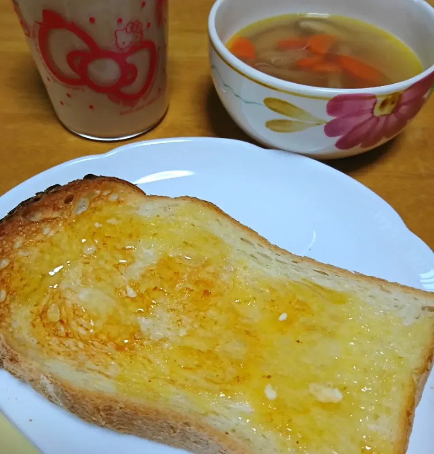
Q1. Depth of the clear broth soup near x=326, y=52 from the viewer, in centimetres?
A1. 37.2 cm

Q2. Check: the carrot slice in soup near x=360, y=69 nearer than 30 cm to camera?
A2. No

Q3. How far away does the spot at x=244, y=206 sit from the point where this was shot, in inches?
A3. 13.7 in

